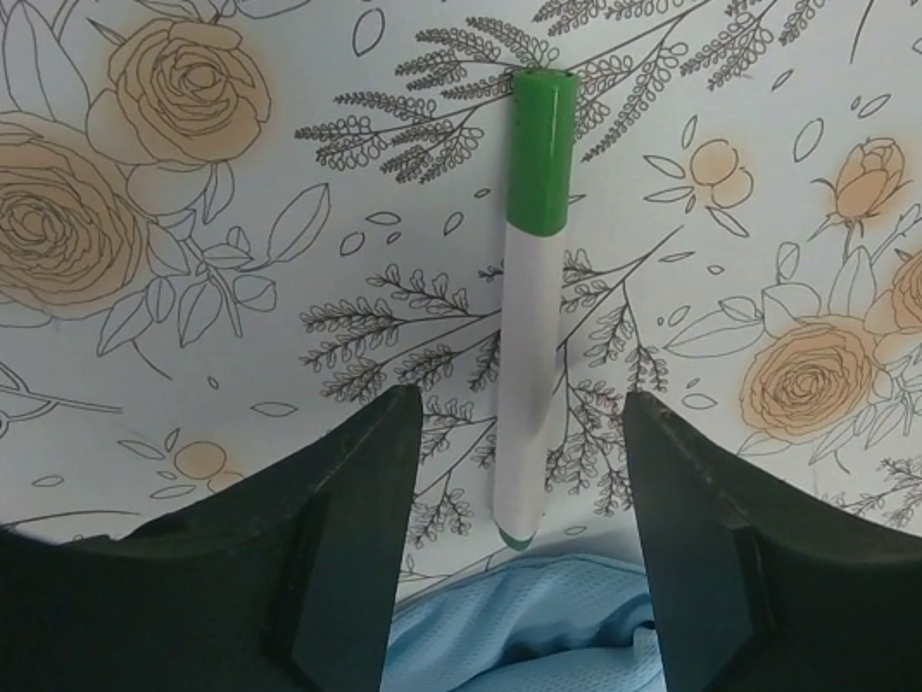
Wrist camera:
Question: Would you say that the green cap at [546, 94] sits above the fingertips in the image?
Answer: Yes.

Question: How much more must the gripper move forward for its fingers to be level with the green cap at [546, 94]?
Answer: 2.9 cm.

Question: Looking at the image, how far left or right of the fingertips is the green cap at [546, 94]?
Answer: Right by 0.5 cm.

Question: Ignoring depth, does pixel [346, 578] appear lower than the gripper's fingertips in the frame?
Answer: Yes.

